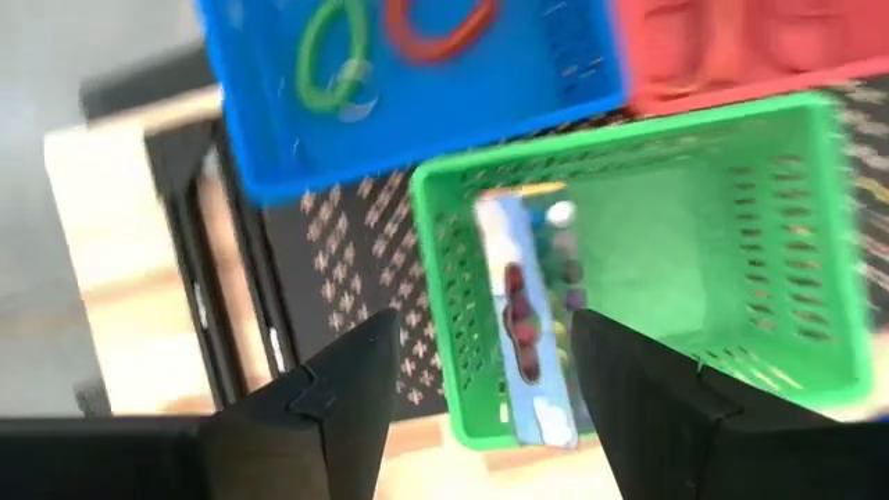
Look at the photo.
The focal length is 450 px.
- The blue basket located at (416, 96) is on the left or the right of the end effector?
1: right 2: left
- 2
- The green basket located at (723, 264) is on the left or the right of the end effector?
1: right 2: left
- 1
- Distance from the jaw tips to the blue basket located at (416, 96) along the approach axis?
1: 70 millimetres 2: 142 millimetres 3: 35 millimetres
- 2
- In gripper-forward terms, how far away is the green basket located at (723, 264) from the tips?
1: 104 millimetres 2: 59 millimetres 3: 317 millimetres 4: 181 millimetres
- 1
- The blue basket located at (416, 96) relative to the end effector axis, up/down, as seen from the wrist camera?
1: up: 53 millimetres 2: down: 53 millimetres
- 1
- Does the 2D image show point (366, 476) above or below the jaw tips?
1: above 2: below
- 2
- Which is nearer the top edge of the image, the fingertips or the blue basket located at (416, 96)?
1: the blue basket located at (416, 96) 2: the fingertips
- 1
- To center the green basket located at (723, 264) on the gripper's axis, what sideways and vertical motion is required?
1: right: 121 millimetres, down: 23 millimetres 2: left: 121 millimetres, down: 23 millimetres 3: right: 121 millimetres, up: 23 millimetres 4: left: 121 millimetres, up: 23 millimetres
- 1
